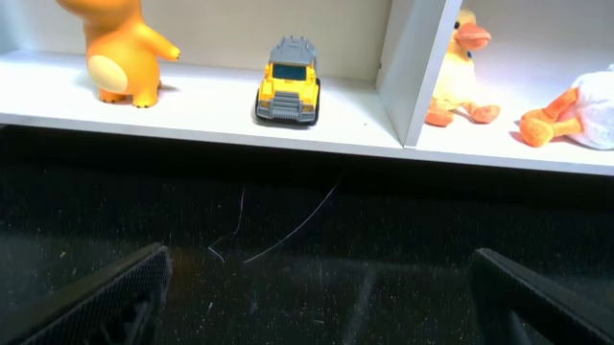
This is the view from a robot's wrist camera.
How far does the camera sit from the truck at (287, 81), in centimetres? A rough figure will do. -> About 30 centimetres.
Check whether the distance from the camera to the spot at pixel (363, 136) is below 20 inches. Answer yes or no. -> yes
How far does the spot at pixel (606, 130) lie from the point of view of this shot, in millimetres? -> It's roughly 298 millimetres from the lens.
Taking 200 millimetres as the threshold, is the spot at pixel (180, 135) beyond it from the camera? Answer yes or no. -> yes
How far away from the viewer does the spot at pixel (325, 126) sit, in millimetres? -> 321 millimetres from the camera.
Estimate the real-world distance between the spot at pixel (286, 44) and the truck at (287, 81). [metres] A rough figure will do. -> Somewhere around 0.05 metres.
